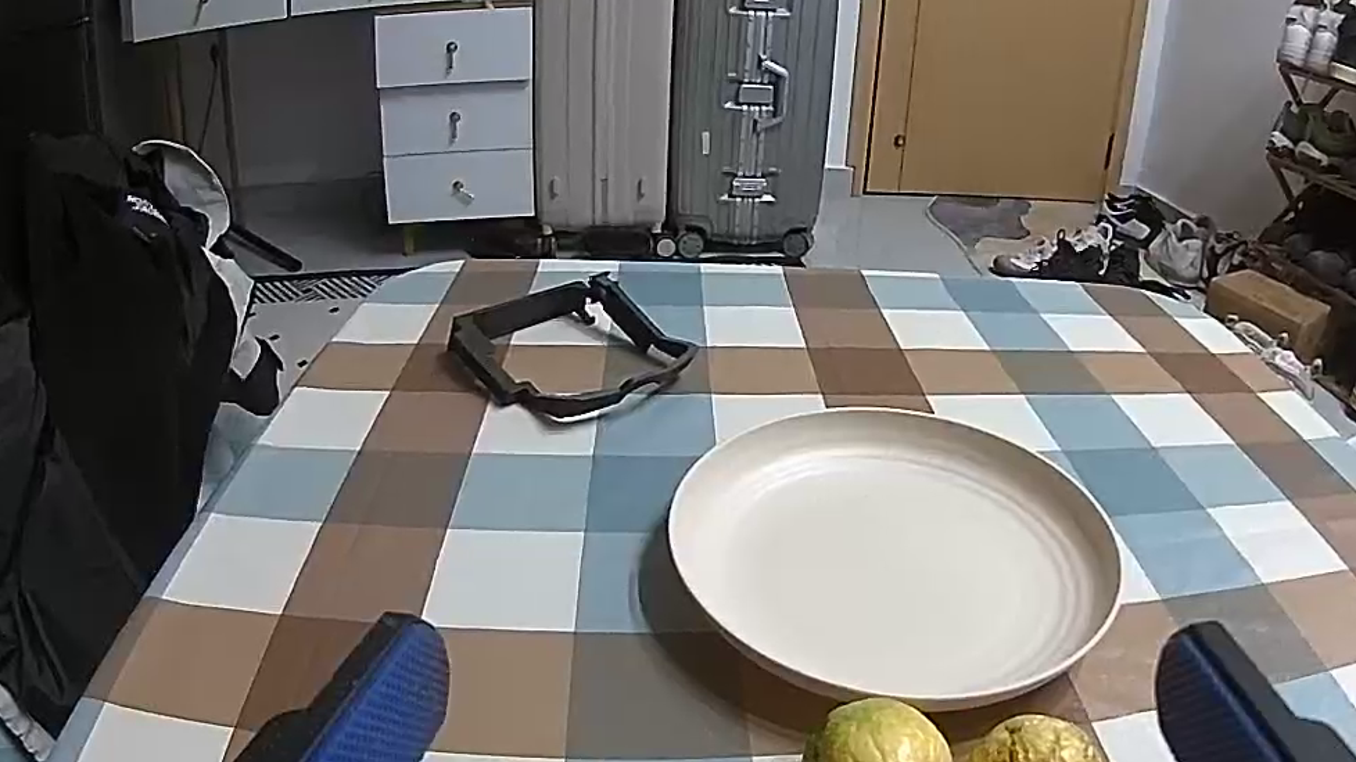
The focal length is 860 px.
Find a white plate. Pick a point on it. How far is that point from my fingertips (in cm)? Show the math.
Where the fingertips would meet: at (800, 597), depth ≈ 13.1 cm
White plate: at (919, 560), depth ≈ 37.4 cm
Ahead = object depth - fingertip depth = 37.4 - 13.1 = 24.3 cm
Right of the fingertips ≈ 5.3 cm
Down from the fingertips ≈ 4.8 cm
Distance = sqrt(ahead^2 + right^2 + down^2) = sqrt(24.3^2 + 5.3^2 + 4.8^2) = 25.3 cm
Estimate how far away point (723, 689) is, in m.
0.305
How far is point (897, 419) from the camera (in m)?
0.441
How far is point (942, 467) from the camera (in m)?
0.432
